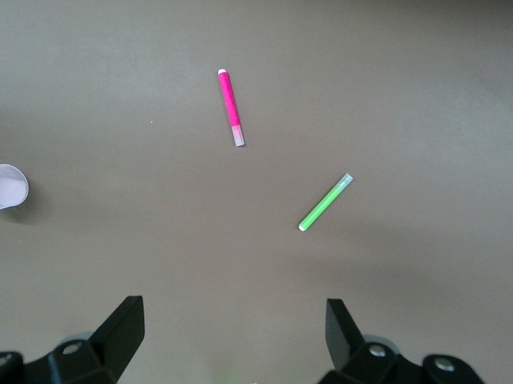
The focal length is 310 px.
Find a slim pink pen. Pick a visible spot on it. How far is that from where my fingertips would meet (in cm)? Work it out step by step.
Where the fingertips would meet: at (238, 305), depth ≈ 16.4 cm
Slim pink pen: at (223, 76), depth ≈ 52.7 cm
Forward = object depth − fingertip depth = 52.7 − 16.4 = 36.3 cm
Right of the fingertips ≈ -4.9 cm
Down from the fingertips ≈ -25.9 cm
Total distance = √(forward² + right² + down²) = √(36.3² + (-4.9)² + (-25.9)²) = 44.9 cm
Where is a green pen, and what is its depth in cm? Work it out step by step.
Location: (332, 195)
Edges: (300, 229), (350, 175)
Span in the image = √((350 − 300)² + (229 − 175)²) = 74 px
Physical span ≈ 13.2 cm
Distance from the camera = focal length × physical span ÷ span in the image = 310 × 13.2 ÷ 74 = 55.3 cm
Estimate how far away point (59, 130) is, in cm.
56.9
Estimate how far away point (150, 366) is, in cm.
65.7
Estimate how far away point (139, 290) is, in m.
0.62
